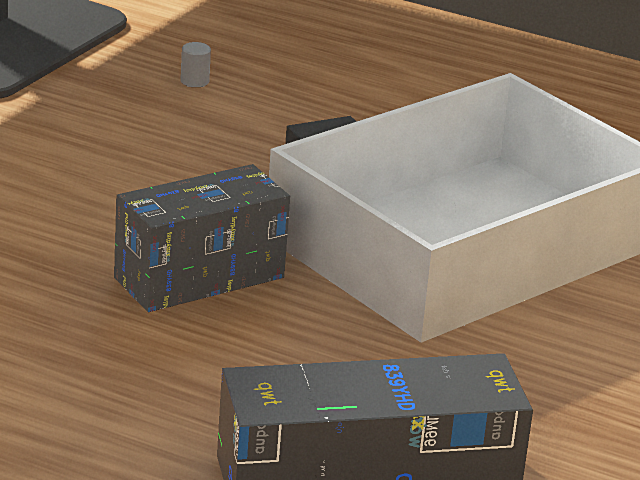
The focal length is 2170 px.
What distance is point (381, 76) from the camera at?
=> ~2.00 metres.
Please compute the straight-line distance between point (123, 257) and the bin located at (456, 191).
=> ~0.32 metres.
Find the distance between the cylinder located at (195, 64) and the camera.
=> ~1.94 metres.
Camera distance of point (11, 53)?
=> ~1.97 metres.
